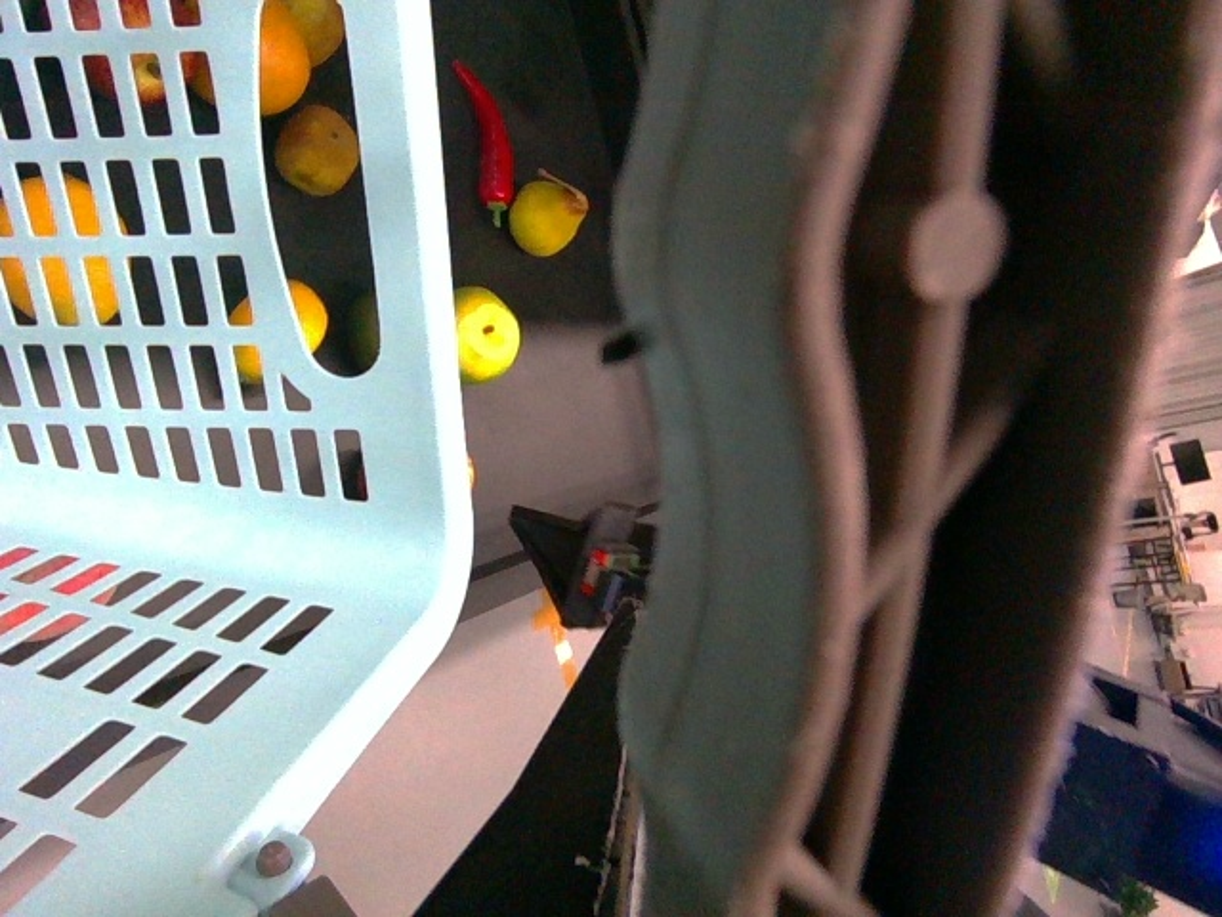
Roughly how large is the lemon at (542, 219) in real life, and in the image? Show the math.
Physical size: about 7.6 cm
Opposite edges: (525, 251), (564, 181)
Size in pixels = sqrt((564 - 525)^2 + (251 - 181)^2) = 80 px
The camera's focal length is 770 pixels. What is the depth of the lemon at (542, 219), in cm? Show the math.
Depth = focal length * physical size / size in pixels = 770 * 7.6 / 80 = 73.2 cm
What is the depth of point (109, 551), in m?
0.263
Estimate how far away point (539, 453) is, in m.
0.718
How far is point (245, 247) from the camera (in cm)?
22.6
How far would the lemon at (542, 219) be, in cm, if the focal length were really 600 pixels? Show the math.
Depth = focal length * physical size / size in pixels = 600 * 7.6 / 80 = 57.0 cm
